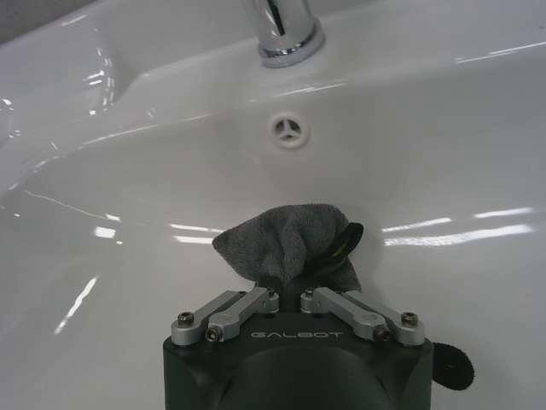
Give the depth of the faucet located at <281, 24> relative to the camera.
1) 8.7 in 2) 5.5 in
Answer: 1)
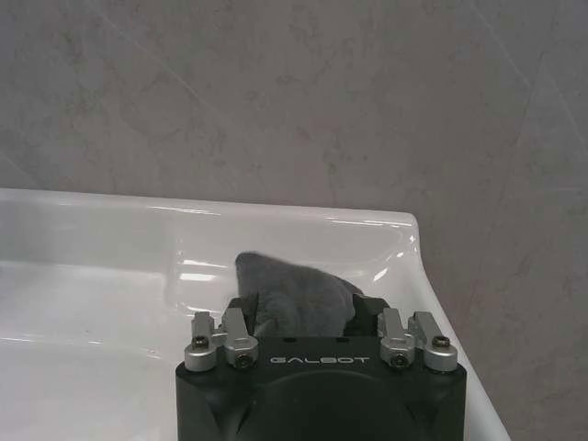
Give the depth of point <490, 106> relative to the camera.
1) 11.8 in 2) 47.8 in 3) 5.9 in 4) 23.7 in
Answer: 1)
